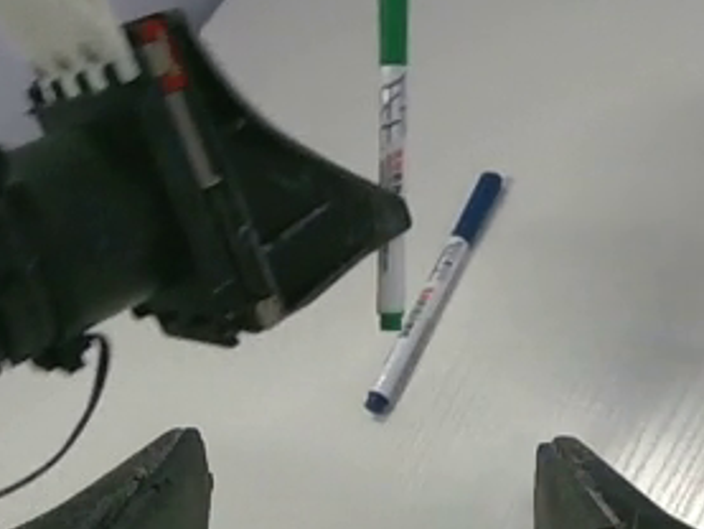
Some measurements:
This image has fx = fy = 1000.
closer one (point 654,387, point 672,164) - Point 654,387.
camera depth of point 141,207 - 28.8 centimetres.
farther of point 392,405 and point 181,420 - Point 181,420.
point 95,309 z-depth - 28.8 centimetres.
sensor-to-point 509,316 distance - 46.6 centimetres.
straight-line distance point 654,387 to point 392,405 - 12.7 centimetres.
